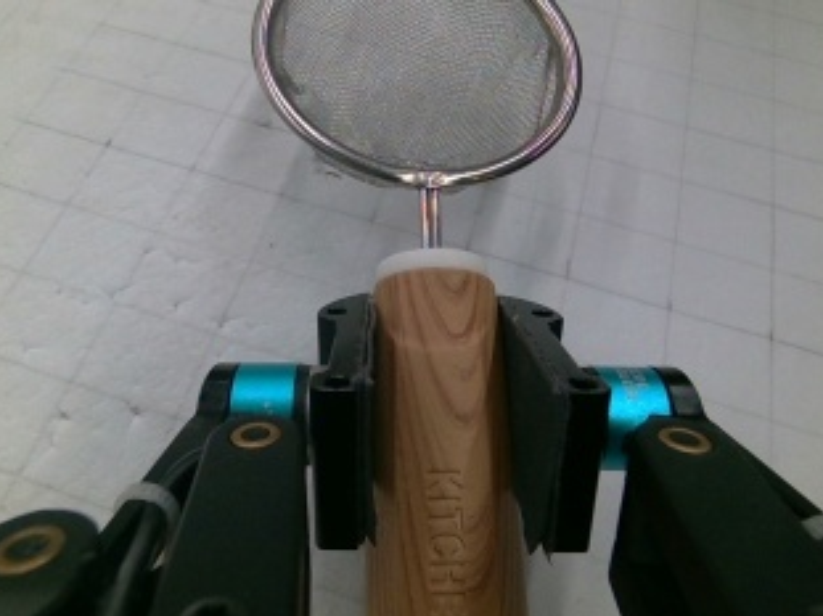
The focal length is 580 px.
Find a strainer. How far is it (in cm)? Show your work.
Location: (422, 85)
Edges: (287, 122), (567, 122)
Apparent size = 567 − 287 = 280 px
Physical size ≈ 5.0 cm
Distance from the camera = focal length × physical size ÷ apparent size = 580 × 5.0 ÷ 280 = 10.4 cm
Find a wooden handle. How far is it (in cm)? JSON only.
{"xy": [445, 551], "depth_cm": 7.0}
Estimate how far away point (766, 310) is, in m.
0.133
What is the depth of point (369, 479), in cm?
7.1
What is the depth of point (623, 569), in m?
0.072
